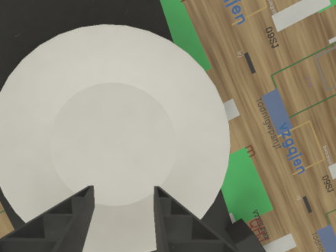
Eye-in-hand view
The separation between the fingertips and the block measures 17 centimeters.
